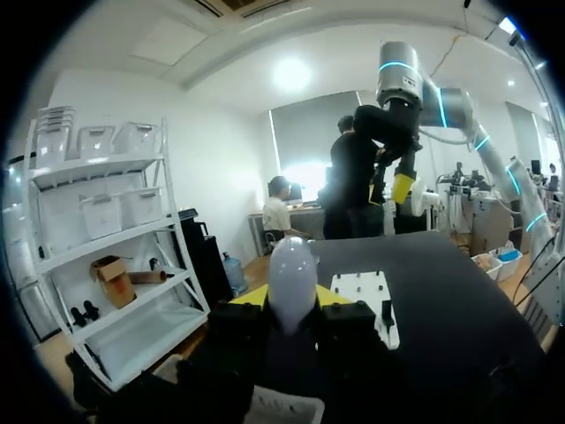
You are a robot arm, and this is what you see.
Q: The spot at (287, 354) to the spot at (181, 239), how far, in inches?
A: 47.6 inches
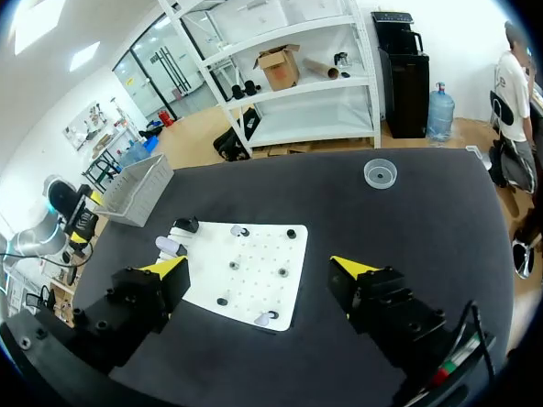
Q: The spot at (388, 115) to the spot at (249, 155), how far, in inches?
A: 53.0 inches
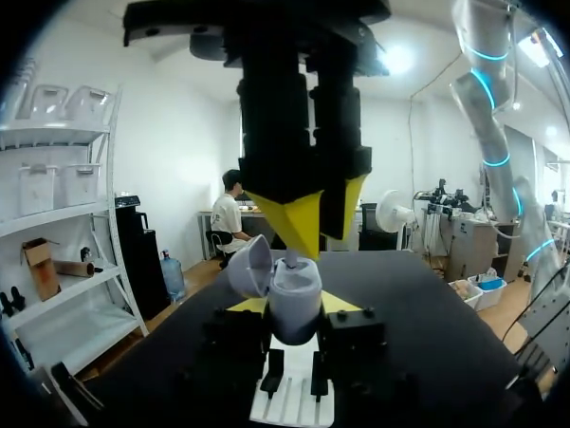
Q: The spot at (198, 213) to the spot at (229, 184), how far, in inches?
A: 35.4 inches
